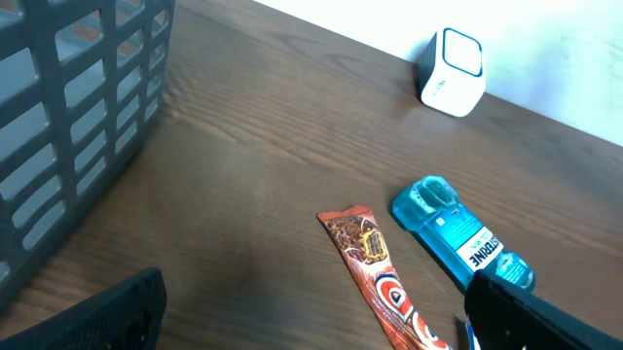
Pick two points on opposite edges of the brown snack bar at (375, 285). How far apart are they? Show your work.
Physical size ≈ 3.2 cm
Edges: (363, 293), (396, 273)
Size in the image = √((396 - 363)² + (293 - 273)²) = 39 px
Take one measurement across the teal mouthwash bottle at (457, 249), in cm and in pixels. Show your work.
Physical size ≈ 5.3 cm
Edges: (443, 264), (483, 225)
Size in the image = √((483 - 443)² + (264 - 225)²) = 56 px
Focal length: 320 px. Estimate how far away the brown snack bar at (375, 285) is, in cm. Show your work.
Distance from the camera = focal length × physical size / size in the image = 320 × 3.2 / 39 = 26.3 cm
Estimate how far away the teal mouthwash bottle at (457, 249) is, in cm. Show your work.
Distance from the camera = focal length × physical size / size in the image = 320 × 5.3 / 56 = 30.3 cm
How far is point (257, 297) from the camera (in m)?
0.222
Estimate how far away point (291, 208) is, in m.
0.281
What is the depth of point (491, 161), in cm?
45.4
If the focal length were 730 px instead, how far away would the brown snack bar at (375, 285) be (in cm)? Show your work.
Distance from the camera = focal length × physical size / size in the image = 730 × 3.2 / 39 = 59.9 cm
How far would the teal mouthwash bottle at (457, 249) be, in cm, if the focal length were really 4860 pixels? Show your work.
Distance from the camera = focal length × physical size / size in the image = 4860 × 5.3 / 56 = 460.0 cm
